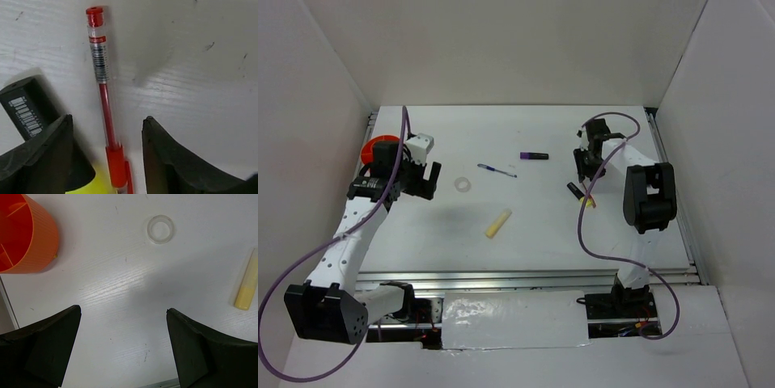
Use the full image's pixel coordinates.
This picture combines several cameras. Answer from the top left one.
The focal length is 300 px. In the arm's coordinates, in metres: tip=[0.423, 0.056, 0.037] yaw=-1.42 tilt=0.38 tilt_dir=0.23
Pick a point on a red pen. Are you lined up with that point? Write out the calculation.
Red pen: pixel (100, 65)
Where the gripper would land: (109, 102)
Gap right in the picture ≈ -0.004 m
Gap up in the picture ≈ 0.023 m
Picture right, in the arm's axes = (cos(yaw), sin(yaw)) = (cos(-1.42), sin(-1.42)) = (0.150, -0.989)
Picture up, in the arm's axes = (-sin(yaw), cos(yaw)) = (0.989, 0.150)
Move = gap right × picture right + gap up × picture up = -0.004 × (0.150, -0.989) + 0.023 × (0.989, 0.150) = (0.022, 0.007) m
New position = tip + move = (0.423, 0.056) + (0.022, 0.007) = (0.445, 0.063) m
Length of the move = √(0.022² + 0.007²) = 0.023 m
Lined up (within 0.02 m)? 0.023 ≥ 0.02, so no
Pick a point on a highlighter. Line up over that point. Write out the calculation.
Highlighter: pixel (32, 110)
Where the gripper would land: (109, 102)
Gap right in the picture ≈ -0.041 m
Gap up in the picture ≈ -0.002 m
Picture right, in the arm's axes = (cos(yaw), sin(yaw)) = (cos(-1.42), sin(-1.42)) = (0.150, -0.989)
Picture up, in the arm's axes = (-sin(yaw), cos(yaw)) = (0.989, 0.150)
Move = gap right × picture right + gap up × picture up = -0.041 × (0.150, -0.989) + (-0.002) × (0.989, 0.150) = (-0.008, 0.040) m
New position = tip + move = (0.423, 0.056) + (-0.008, 0.040) = (0.415, 0.096) m
Length of the move = √((-0.008)² + 0.040²) = 0.041 m
Lined up before moving (within 0.02 m)? 0.041 ≥ 0.02, so no
